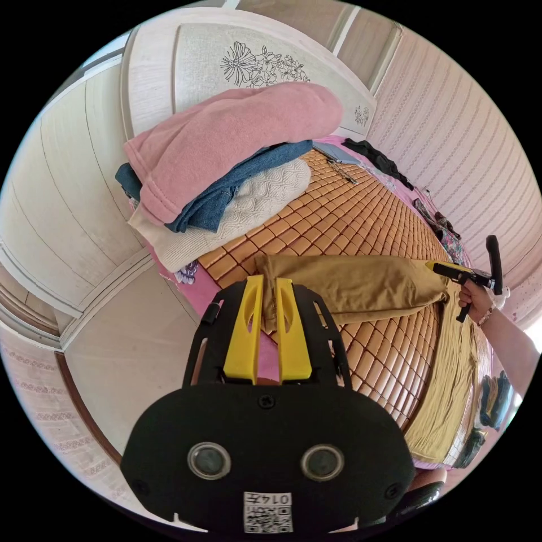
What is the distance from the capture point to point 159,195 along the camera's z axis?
0.114 metres

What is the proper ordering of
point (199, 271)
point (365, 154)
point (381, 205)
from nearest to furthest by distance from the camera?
point (199, 271), point (381, 205), point (365, 154)

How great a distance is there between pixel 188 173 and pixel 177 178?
1.1cm

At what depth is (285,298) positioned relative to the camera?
0.337 ft

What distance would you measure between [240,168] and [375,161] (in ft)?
3.745

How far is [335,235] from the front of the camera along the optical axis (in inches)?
11.51

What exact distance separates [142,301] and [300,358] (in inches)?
34.17

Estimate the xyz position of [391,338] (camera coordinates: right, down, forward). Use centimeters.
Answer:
(19.9, 10.6, 21.2)

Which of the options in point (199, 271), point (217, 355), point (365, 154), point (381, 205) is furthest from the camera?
point (365, 154)

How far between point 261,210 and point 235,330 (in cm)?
20.1

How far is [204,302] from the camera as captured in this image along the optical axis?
0.701 feet

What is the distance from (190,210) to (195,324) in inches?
24.05

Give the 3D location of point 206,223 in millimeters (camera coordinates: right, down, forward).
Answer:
(-85, -66, 186)

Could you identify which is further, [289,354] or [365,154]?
[365,154]

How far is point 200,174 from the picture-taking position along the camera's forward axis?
0.126m

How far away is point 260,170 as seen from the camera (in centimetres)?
19.1

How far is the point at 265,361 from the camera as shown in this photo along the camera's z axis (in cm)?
18.3

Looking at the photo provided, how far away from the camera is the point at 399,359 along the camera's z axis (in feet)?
0.648

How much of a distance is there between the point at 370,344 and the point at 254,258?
0.216 meters

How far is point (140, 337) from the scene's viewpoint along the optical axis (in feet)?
1.806

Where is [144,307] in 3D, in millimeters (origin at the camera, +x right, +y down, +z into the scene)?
(-629, 156, 613)

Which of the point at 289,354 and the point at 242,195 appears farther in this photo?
the point at 242,195
